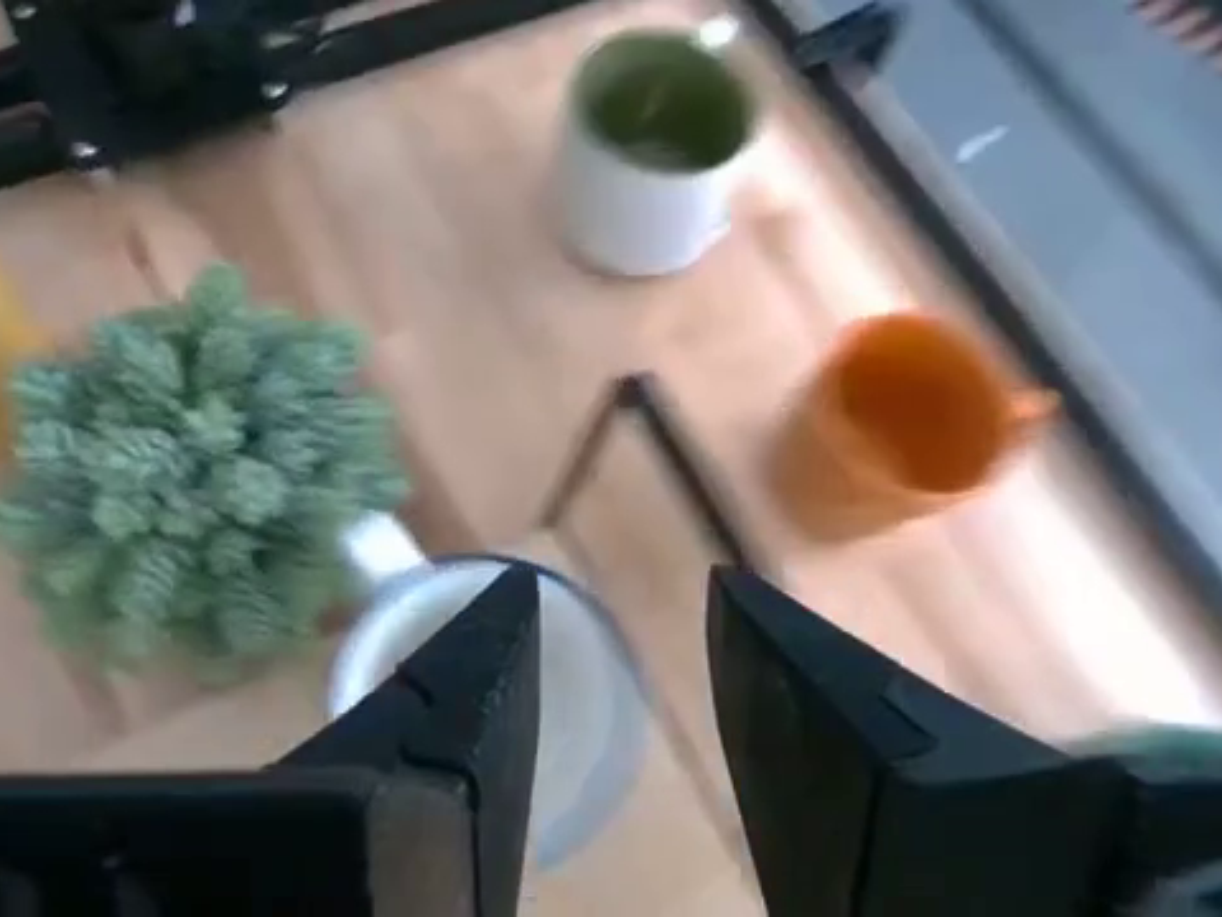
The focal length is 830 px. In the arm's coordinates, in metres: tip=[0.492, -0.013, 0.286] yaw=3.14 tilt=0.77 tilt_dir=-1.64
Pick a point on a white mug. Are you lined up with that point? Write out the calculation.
White mug: pixel (584, 696)
Where the gripper would land, going straight down: (534, 748)
Gap right in the image ≈ 0.007 m
Gap up in the image ≈ 0.005 m
Image right, in the arm's axes = (cos(yaw), sin(yaw)) = (cos(3.14), sin(3.14)) = (-1.000, 0.002)
Image up, in the arm's axes = (-sin(yaw), cos(yaw)) = (-0.002, -1.000)
Move = gap right · image right + gap up · image up = 0.007 · (-1.000, 0.002) + 0.005 · (-0.002, -1.000) = (-0.007, -0.005) m
Goal = tip + move = (0.492, -0.013) + (-0.007, -0.005) = (0.485, -0.018) m
Distance to move = √((-0.007)² + (-0.005)²) = 0.009 m
Lined up (within 0.02 m)? 0.009 < 0.02, so yes
